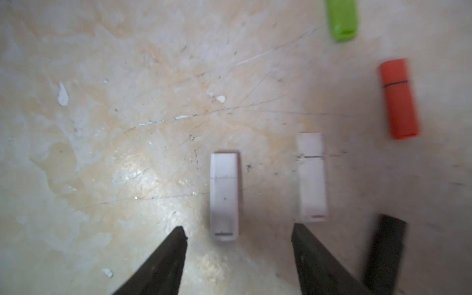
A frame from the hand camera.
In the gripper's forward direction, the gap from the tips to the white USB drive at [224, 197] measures 3.0 cm.
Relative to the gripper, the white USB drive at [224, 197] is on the left.
